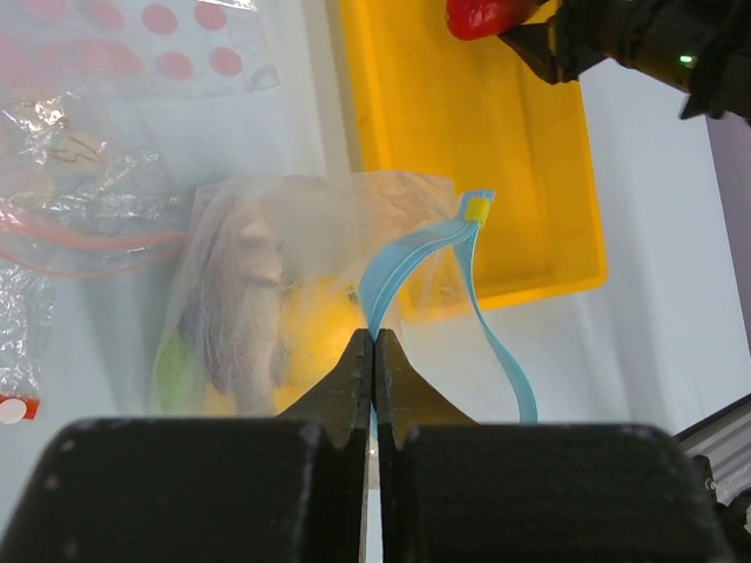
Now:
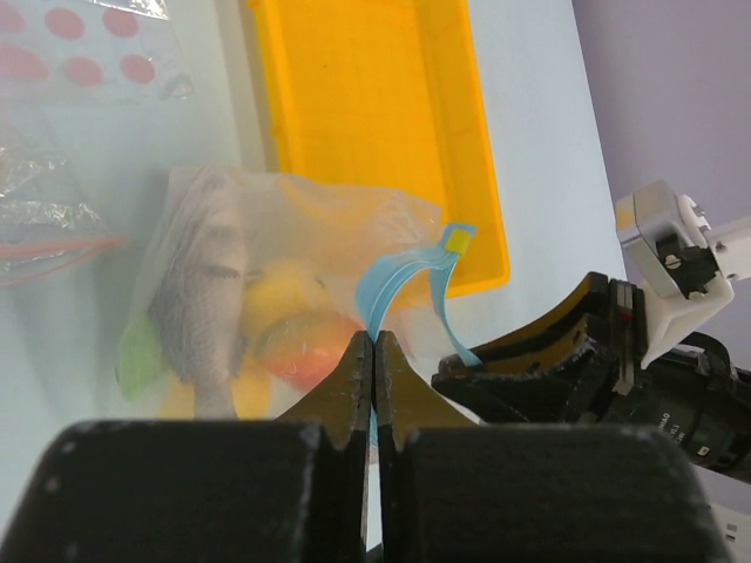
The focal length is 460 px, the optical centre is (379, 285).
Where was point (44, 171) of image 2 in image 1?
[138, 165]
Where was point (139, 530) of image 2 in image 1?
on the gripper
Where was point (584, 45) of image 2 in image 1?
hidden
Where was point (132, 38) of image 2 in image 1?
[220, 30]
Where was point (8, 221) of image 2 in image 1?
[106, 214]
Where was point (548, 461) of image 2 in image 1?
on the gripper
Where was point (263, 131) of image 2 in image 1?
[347, 122]
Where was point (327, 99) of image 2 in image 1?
[412, 87]
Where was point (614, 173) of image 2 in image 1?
[723, 162]
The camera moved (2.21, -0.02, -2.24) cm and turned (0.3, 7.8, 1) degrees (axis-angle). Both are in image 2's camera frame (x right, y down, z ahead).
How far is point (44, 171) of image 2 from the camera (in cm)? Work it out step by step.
In image 1: (138, 165)
Lens distortion: small
Corrected for the turn = (138, 165) rotated by (-0.3, -7.8, -1) degrees = (50, 162)
Parallax in y = 162 - 171 = -9 px, too small to triangulate
Depth by eye ~ 34.7 cm
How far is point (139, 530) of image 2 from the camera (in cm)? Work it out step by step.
In image 1: it moves with the camera, so can't triangulate
Depth by eye ~ 3.0 cm
